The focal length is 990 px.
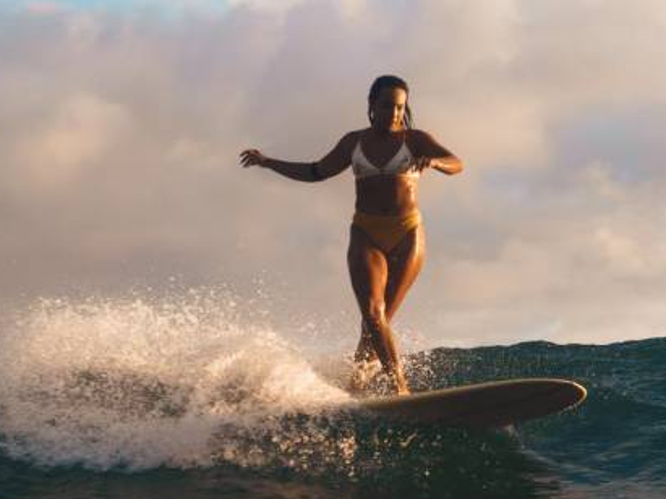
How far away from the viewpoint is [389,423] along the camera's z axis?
786 cm

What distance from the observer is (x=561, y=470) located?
8.14m

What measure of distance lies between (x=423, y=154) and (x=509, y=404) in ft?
7.19

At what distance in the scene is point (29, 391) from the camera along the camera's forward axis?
9370 millimetres

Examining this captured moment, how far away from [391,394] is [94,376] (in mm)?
2981

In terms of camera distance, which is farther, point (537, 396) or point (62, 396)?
point (62, 396)

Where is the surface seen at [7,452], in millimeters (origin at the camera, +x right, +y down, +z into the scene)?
(-2755, 1720, 8339)

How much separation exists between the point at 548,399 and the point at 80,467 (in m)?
3.73

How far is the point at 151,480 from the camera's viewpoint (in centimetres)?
754

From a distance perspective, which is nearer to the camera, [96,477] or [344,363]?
[96,477]

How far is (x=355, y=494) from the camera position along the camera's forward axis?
7052 mm

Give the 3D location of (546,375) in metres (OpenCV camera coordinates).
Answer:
(2.74, 1.61, 12.74)

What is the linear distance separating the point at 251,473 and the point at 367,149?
284cm

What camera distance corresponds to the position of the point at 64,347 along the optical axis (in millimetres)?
10052

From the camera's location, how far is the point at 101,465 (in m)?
7.93

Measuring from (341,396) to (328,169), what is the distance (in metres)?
1.96

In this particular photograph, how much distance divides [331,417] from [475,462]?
1.20 metres

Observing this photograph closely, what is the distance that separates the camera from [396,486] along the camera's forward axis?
23.7 feet

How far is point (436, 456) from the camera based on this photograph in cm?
773

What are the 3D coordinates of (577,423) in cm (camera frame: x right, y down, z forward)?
(239, 171, 971)

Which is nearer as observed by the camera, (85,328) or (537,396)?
(537,396)
